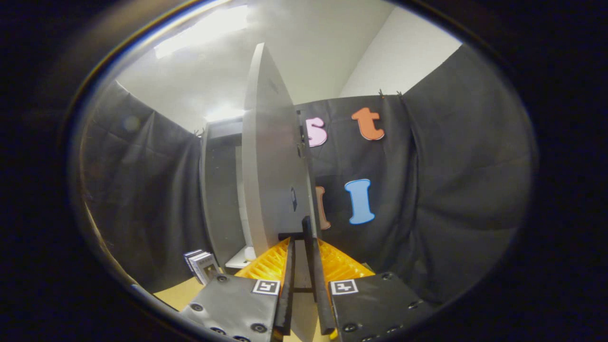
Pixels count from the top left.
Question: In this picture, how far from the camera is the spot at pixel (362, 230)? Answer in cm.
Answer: 83.5 cm

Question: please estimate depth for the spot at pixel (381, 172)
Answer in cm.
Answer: 83.8 cm

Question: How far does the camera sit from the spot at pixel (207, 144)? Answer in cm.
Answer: 45.3 cm

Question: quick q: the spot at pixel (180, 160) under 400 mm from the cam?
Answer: no

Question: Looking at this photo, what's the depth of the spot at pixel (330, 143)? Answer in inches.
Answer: 36.1 in

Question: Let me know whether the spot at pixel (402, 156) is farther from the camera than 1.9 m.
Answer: no

